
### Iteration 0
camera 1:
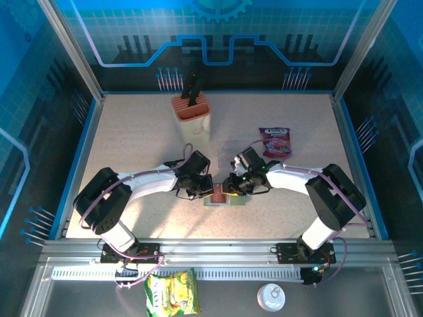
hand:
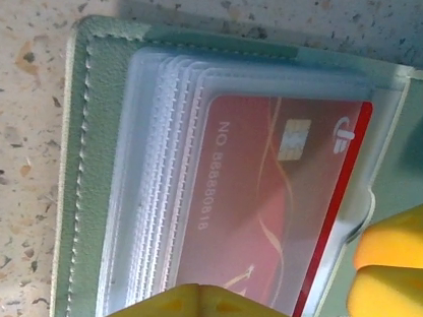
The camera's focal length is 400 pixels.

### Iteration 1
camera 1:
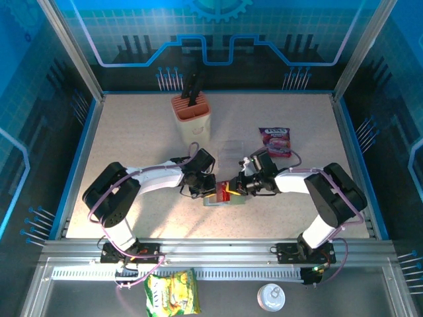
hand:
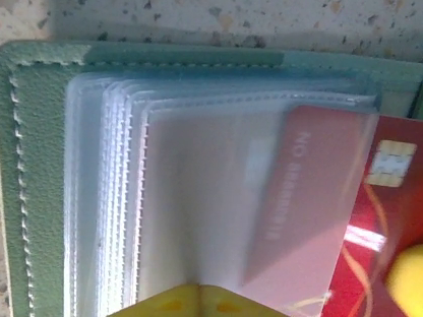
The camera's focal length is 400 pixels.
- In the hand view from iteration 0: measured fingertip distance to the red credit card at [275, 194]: 3 cm

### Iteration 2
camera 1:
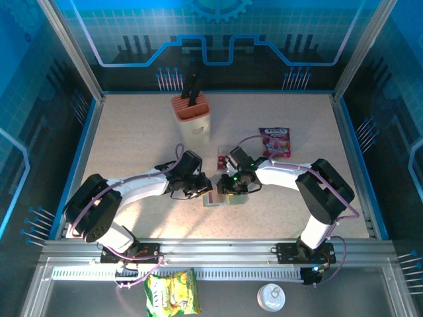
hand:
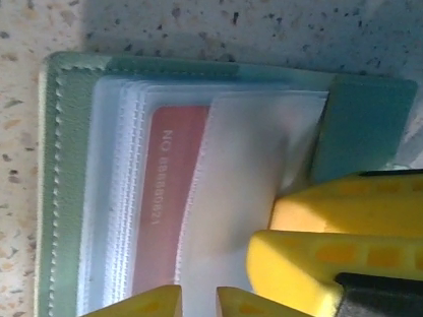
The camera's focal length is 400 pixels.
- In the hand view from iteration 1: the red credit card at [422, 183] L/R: right
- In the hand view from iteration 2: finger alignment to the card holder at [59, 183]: 3 cm to the left and 3 cm up
